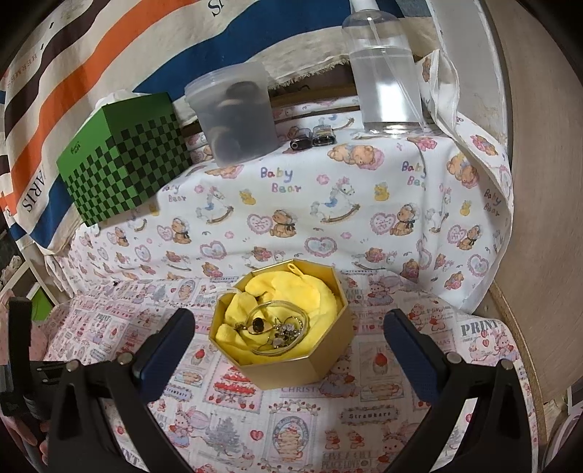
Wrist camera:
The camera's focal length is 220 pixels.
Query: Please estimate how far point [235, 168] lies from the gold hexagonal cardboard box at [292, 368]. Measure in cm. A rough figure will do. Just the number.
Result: 19
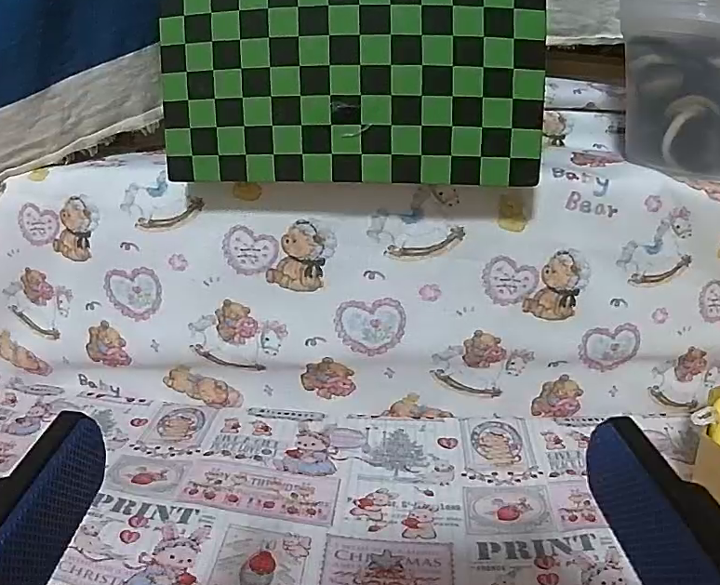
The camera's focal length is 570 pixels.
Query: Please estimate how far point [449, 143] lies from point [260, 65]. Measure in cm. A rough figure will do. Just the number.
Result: 9
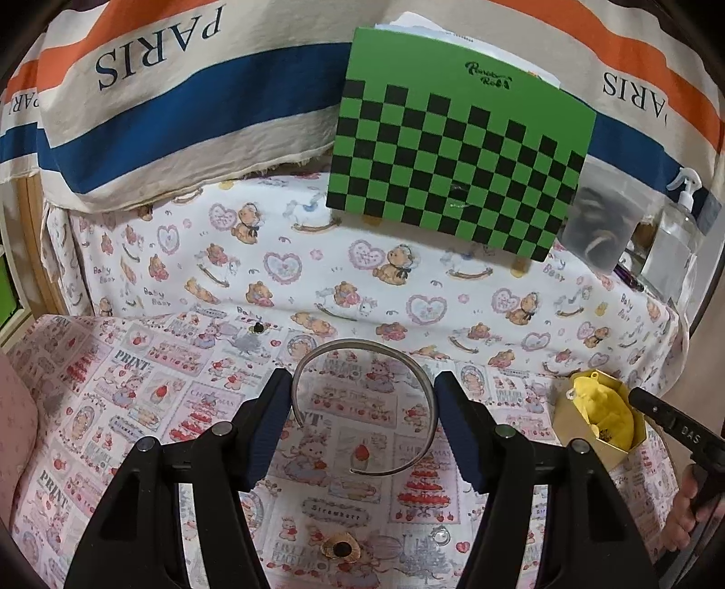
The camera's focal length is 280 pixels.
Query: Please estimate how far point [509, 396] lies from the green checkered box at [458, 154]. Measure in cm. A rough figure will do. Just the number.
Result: 23
